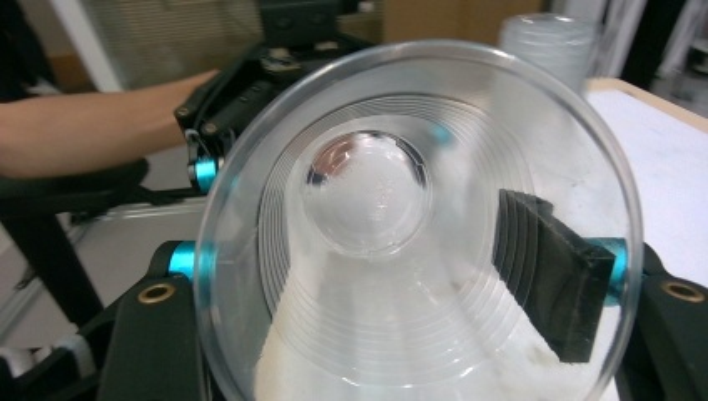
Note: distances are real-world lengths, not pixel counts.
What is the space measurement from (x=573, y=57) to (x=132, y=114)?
0.33 m

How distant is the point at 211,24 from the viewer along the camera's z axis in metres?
1.99

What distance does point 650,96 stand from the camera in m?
0.56

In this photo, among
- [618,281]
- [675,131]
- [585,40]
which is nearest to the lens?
[618,281]

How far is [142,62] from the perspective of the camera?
214.1 centimetres

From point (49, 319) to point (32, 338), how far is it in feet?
0.23

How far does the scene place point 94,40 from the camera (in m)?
2.02

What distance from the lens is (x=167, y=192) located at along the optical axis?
1733 millimetres

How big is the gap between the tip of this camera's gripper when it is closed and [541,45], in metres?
0.15

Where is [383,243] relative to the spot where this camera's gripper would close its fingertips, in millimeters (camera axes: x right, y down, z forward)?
(2, 9, 19)

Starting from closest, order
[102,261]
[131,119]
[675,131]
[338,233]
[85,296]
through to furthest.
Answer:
1. [338,233]
2. [131,119]
3. [675,131]
4. [85,296]
5. [102,261]

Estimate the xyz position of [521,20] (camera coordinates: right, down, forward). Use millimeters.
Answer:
(95, -101, 203)

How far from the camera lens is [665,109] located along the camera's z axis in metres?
0.51

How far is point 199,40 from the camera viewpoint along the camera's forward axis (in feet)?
6.75

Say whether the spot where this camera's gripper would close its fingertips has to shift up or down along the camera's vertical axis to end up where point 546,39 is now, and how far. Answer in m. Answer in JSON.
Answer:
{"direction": "up", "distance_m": 0.092}

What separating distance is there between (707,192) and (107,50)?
2619 mm

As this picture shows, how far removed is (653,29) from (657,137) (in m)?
1.00

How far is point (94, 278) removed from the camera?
54.24 inches

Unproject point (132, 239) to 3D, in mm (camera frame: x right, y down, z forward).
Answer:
(-942, 170, 1539)

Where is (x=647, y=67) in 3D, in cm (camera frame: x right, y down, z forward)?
(96.3, -43.4, 118.3)

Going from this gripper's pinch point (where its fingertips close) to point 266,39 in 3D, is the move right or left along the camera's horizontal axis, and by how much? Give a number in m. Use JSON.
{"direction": "left", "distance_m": 0.058}

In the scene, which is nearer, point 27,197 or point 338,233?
point 338,233

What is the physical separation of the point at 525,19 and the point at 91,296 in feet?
2.11

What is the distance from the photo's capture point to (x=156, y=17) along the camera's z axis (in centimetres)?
196.5

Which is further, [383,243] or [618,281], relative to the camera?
[383,243]

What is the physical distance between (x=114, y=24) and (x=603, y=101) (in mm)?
2377

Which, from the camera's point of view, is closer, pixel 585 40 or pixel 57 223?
pixel 585 40
